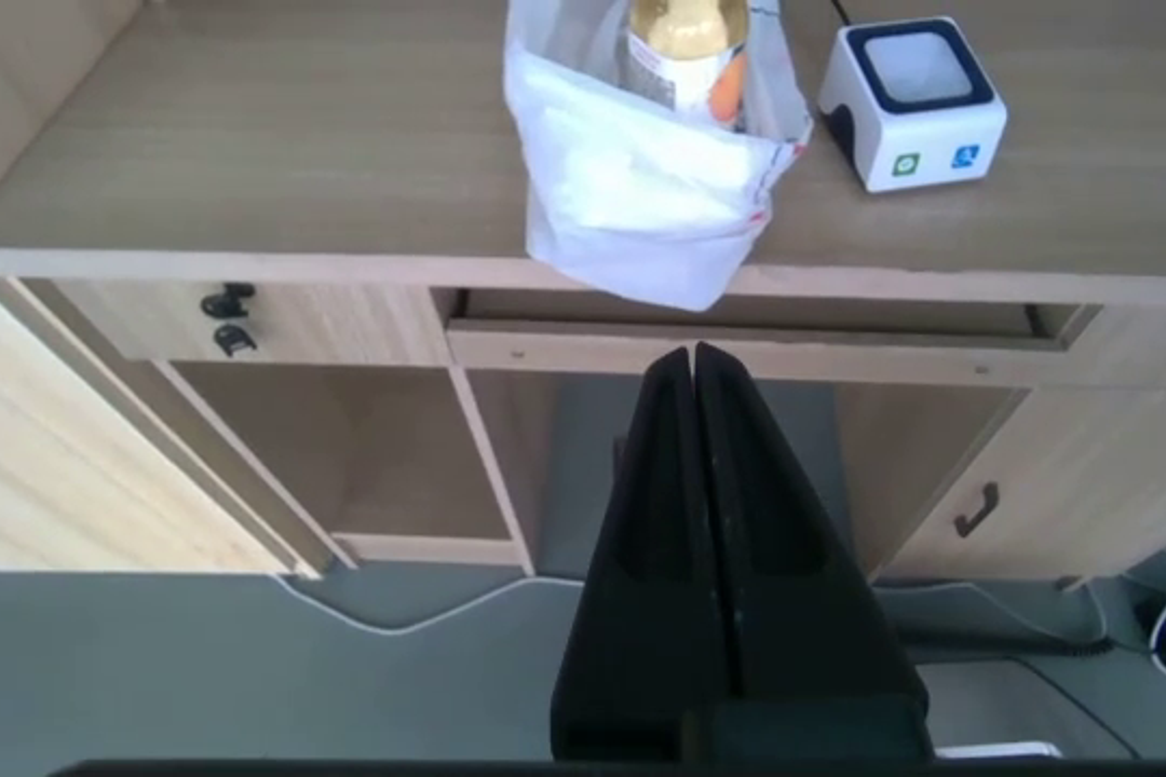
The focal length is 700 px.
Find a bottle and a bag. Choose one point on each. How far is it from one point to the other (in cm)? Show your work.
Bottle: at (687, 35), depth: about 39.7 cm
Bag: at (648, 206), depth: about 40.9 cm
Difference across the image: about 9.7 cm
Depth difference = 40.9 - 39.7 = 1.2 cm
Distance = sqrt(difference across the image^2 + depth difference^2) = sqrt(9.7^2 + 1.2^2) = 9.8 cm
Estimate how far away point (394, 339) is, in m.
0.590
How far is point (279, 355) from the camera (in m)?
0.606
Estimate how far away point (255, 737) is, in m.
0.958
